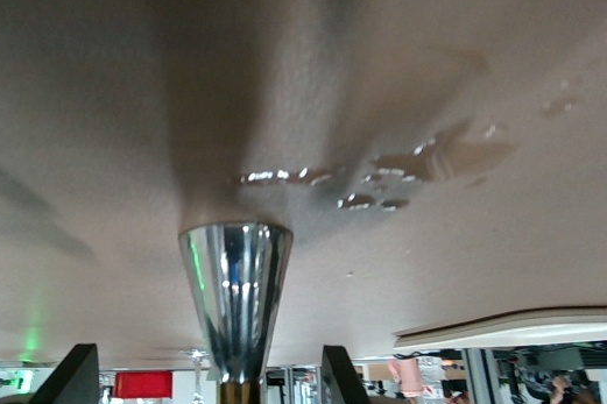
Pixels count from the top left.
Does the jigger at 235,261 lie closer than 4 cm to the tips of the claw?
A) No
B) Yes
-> A
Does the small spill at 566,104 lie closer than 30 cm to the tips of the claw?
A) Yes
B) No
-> A
